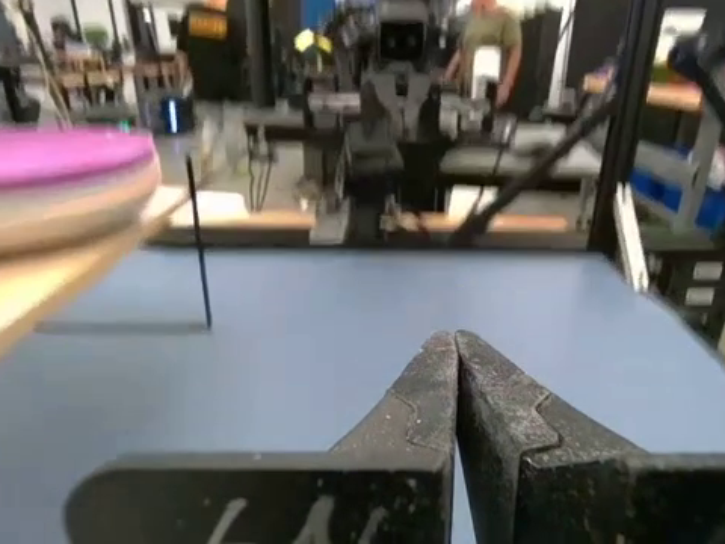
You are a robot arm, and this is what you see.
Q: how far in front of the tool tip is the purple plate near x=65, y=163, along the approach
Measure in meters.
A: Approx. 0.201 meters.
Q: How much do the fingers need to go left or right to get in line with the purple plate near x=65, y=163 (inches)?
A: Roughly 8.6 inches to the left for the purple plate near x=65, y=163.
